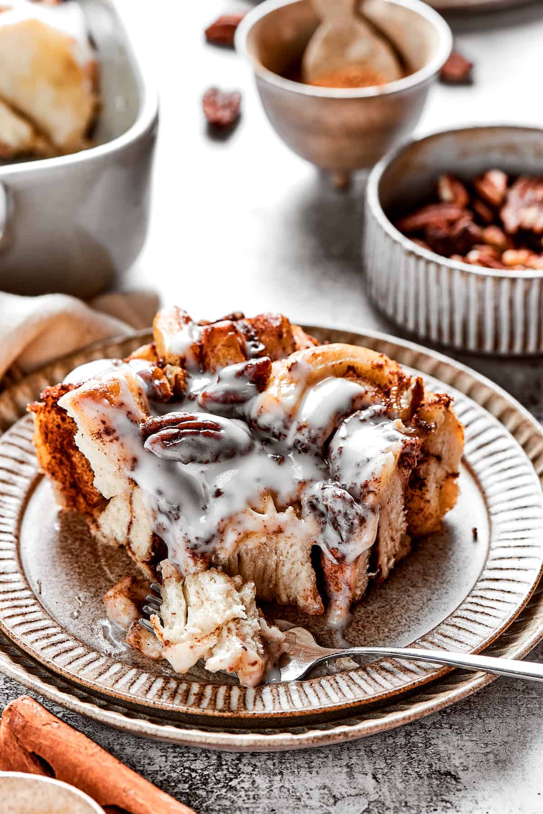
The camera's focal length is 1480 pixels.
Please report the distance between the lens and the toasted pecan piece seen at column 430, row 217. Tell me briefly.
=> About 64.4 centimeters from the camera.
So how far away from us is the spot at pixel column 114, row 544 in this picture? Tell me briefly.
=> Its depth is about 51.6 centimeters.
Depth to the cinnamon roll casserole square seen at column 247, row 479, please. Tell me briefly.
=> 47.3 centimeters, roughly.
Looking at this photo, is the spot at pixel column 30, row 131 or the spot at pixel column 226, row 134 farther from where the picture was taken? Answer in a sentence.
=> The more distant is the spot at pixel column 226, row 134.
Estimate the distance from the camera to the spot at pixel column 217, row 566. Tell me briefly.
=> Around 47.8 centimeters.
